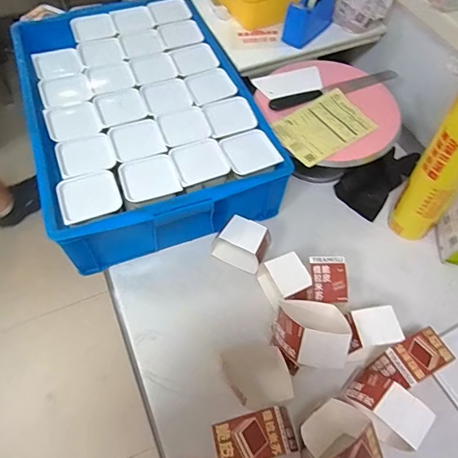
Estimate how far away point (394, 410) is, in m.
0.578
